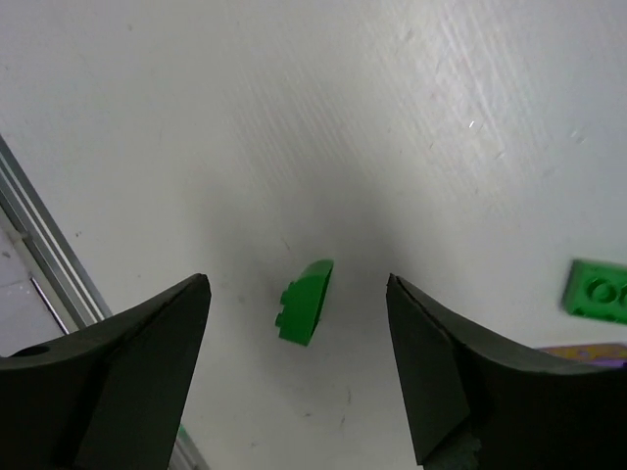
Seen from the wrist camera, the aluminium rail near (45, 255) is offset from the fingertips by 0.205 metres left.
The estimated depth of the flat green lego near (598, 292) from the camera is 0.215 metres.
The curved green lego near (307, 302) lies ahead of the gripper tips, along the gripper axis, by 0.035 metres.
Lining my fingers up with the flat green lego near (598, 292) takes a sideways move of 0.167 metres right.
The sideways correction needed to align the end effector with the curved green lego near (307, 302) is 0.002 metres right.
